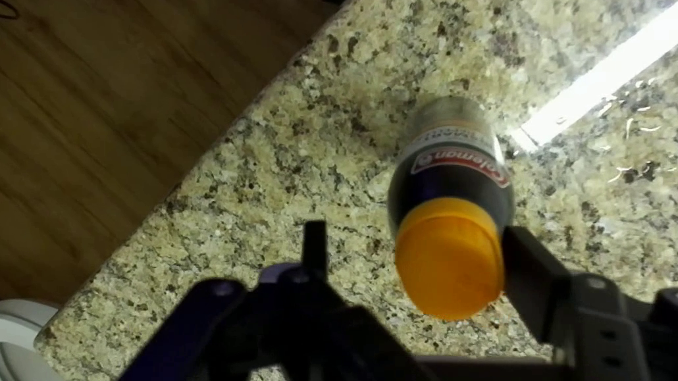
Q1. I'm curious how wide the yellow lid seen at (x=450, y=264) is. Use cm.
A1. 3.2

